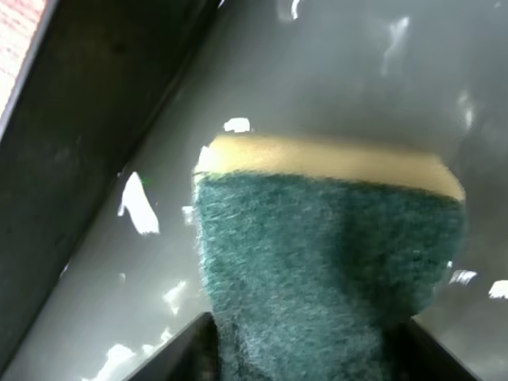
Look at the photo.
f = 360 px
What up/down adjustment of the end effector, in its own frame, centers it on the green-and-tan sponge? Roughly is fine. 38 millimeters up
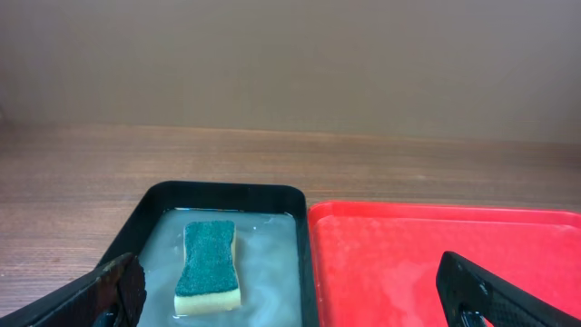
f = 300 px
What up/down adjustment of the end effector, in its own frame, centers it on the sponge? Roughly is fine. 133 millimeters down
